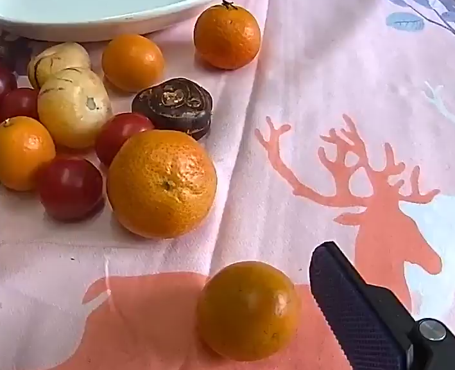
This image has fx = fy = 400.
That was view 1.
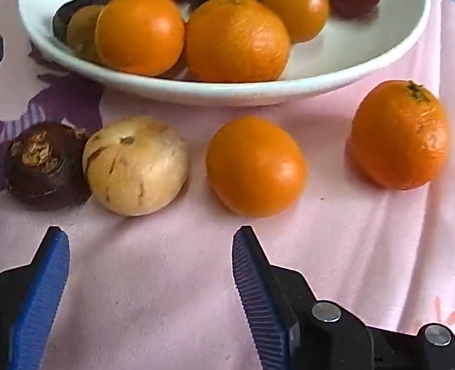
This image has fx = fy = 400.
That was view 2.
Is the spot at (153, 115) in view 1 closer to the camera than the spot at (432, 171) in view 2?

nope

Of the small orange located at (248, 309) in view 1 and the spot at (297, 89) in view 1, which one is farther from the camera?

spot at (297, 89) in view 1

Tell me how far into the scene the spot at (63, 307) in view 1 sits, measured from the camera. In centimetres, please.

15.1

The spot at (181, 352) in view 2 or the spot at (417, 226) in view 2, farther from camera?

spot at (417, 226) in view 2

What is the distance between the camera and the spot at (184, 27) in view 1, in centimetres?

28.2

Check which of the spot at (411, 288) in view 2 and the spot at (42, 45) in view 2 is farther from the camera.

spot at (42, 45) in view 2

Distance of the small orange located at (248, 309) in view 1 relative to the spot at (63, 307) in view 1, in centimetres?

7.8

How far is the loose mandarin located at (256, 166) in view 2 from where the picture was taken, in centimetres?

14.0

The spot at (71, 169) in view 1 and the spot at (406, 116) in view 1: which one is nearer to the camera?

spot at (71, 169) in view 1

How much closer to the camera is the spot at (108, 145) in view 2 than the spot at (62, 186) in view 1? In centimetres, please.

2.4

